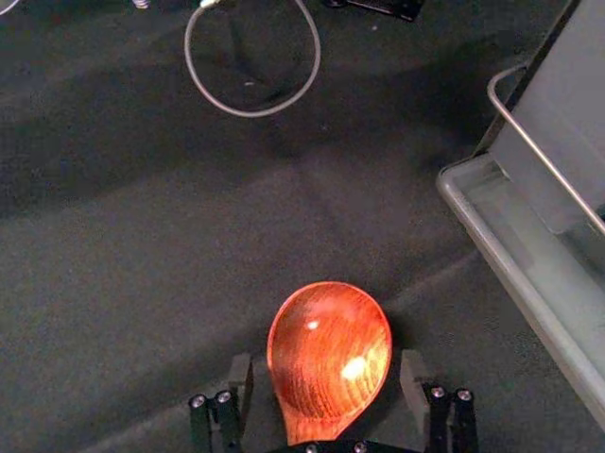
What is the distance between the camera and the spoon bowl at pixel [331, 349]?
19.2 centimeters.
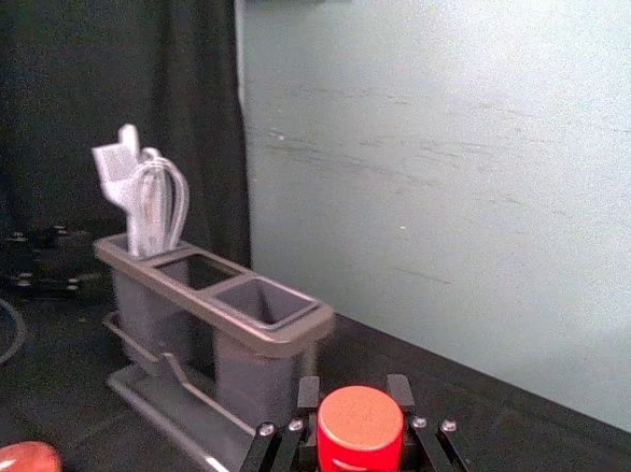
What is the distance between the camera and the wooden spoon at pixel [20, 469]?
32.2 centimeters.
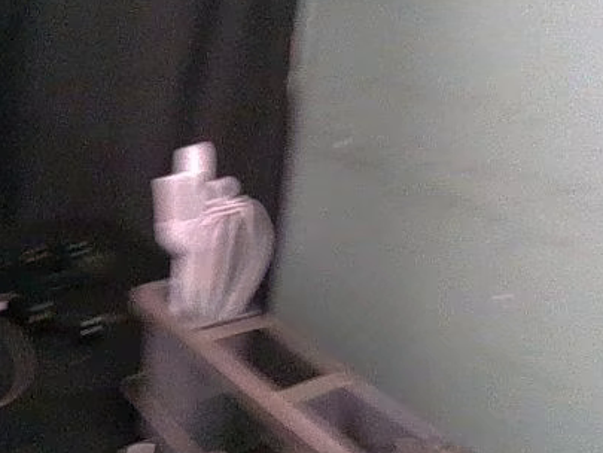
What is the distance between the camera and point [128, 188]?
100.2 centimeters.
